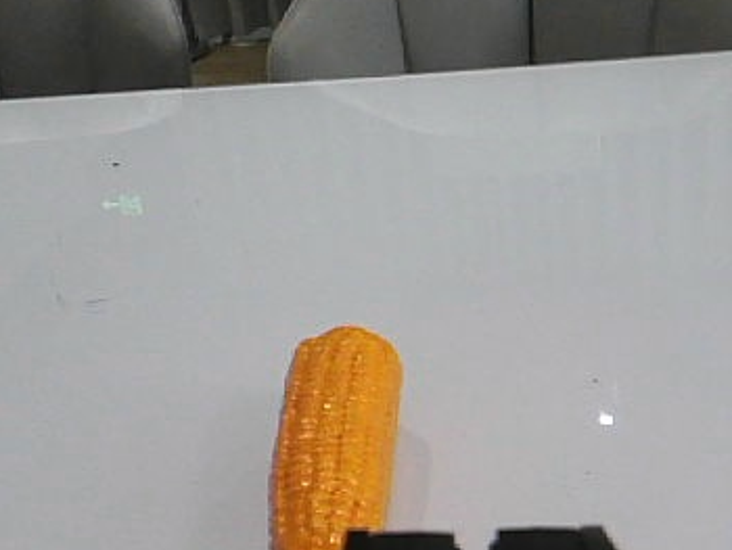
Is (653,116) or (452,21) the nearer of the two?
(653,116)

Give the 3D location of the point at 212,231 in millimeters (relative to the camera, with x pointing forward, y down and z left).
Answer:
(646, -27, 94)

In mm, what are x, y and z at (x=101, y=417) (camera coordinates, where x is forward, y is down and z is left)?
(471, 64, 117)

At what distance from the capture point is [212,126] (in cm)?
82.4

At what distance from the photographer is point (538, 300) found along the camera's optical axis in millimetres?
518

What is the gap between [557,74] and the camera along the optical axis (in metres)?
0.853

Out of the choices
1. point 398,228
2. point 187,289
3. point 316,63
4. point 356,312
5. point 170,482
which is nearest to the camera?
point 170,482

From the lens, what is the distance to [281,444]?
373 millimetres

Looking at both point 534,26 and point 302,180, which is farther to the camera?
point 534,26

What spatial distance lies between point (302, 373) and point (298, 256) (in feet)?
0.642

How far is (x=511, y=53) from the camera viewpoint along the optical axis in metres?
1.037

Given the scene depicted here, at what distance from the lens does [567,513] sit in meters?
0.370

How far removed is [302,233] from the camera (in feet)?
2.059

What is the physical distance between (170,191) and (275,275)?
164 millimetres

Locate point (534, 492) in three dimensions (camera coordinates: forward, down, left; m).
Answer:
(0.384, 0.083, -0.064)

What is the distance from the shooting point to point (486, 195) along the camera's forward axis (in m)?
0.648

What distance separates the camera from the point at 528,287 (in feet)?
1.741

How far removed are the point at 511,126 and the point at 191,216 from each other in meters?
0.243

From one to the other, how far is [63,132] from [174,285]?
317mm

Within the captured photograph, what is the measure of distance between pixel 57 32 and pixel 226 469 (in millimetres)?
896

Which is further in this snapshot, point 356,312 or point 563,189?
point 563,189

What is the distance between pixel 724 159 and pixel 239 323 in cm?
33.3

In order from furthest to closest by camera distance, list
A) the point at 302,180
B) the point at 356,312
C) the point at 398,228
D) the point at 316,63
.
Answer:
the point at 316,63 → the point at 302,180 → the point at 398,228 → the point at 356,312
